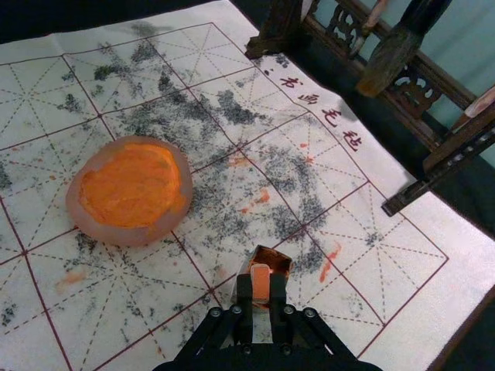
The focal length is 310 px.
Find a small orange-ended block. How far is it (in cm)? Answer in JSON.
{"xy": [260, 270], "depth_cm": 15.4}
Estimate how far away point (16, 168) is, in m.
0.253
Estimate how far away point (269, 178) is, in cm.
28.9
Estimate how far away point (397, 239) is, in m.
0.284
